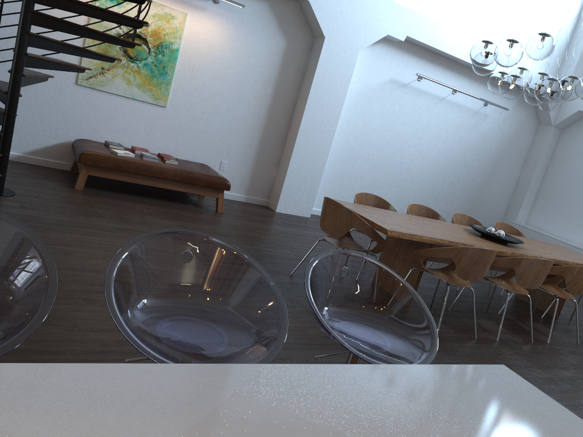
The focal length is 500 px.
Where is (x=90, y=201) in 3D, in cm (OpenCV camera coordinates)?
(-209, -17, 526)

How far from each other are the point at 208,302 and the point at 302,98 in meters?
6.01

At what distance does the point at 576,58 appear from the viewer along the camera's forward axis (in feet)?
30.5

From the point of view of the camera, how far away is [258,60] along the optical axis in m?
6.94

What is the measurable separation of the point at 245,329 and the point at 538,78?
4674 mm

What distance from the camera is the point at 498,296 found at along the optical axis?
6.28 m

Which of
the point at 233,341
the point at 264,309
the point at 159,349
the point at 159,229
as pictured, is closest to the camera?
the point at 159,349

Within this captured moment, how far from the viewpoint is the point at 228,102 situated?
694cm

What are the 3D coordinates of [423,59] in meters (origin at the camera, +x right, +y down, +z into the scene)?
(2.13, -2.56, 8.13)

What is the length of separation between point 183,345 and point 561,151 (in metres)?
10.0

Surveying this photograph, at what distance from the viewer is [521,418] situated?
133 centimetres

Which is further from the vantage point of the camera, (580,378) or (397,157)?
(397,157)

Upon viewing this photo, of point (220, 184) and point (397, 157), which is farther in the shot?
point (397, 157)

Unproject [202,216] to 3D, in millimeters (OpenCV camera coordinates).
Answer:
(-1048, -24, 5975)

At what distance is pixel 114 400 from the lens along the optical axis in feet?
3.09

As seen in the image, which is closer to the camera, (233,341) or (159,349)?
(159,349)

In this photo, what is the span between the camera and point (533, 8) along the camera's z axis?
28.9ft

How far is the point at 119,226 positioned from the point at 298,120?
3.39 metres

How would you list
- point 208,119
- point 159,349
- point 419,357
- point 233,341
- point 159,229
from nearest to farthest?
point 159,349 < point 233,341 < point 419,357 < point 159,229 < point 208,119

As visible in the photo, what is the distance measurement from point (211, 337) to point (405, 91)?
24.4 ft

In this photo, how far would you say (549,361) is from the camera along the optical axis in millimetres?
4463

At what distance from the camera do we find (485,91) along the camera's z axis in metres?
8.91

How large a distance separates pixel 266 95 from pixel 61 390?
21.5ft
